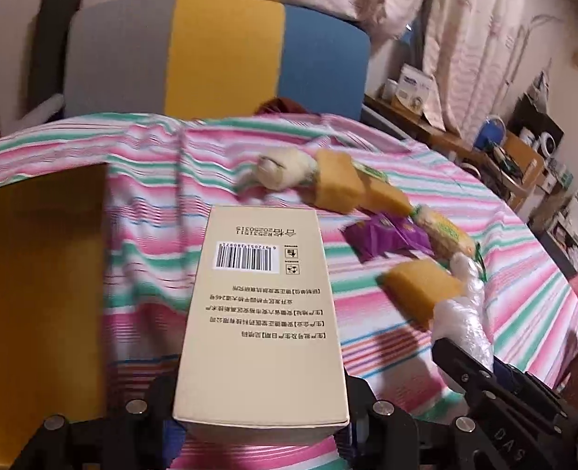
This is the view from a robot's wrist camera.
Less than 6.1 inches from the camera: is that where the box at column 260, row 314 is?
Yes
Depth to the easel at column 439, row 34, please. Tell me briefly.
I don't see the easel anywhere in the frame.
